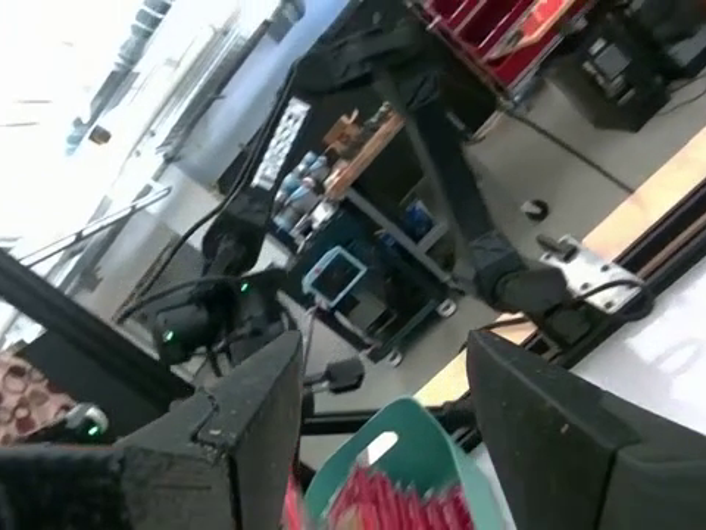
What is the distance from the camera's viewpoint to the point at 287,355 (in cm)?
8.9

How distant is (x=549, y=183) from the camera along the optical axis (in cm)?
273.9

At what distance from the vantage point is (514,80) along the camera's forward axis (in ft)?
12.062

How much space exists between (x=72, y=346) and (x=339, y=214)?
2.131m

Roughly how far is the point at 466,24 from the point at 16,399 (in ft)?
12.143

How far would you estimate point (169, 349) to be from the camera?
0.467 meters

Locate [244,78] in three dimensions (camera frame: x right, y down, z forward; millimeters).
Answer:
(-986, -1690, 4287)

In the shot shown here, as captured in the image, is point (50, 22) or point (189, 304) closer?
point (189, 304)

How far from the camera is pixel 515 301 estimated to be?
50.2 centimetres

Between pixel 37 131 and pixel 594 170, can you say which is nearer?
pixel 594 170

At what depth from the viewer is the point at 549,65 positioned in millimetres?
2640

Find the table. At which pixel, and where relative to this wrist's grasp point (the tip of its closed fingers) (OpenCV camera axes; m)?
(689, 365), offset (0.285, 0.068, 0.310)

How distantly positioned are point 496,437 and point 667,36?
2955 mm

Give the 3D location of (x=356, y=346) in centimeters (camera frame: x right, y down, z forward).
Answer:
(1.9, 49.3, 287.0)

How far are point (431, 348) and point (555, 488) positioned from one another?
99.61 inches

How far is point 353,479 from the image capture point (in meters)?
0.470

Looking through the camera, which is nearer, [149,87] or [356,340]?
[356,340]

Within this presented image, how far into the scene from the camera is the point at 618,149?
2.407 m
